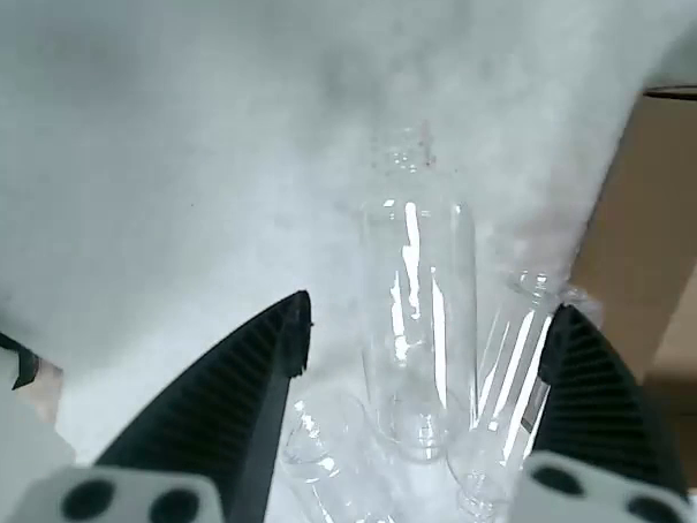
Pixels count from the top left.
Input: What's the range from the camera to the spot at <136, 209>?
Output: About 0.173 metres
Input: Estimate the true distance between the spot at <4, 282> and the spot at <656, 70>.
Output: About 0.260 metres
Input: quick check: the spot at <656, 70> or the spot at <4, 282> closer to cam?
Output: The spot at <4, 282>
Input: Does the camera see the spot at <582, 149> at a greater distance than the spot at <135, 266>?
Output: Yes
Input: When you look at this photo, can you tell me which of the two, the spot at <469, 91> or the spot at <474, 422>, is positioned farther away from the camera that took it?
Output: The spot at <474, 422>
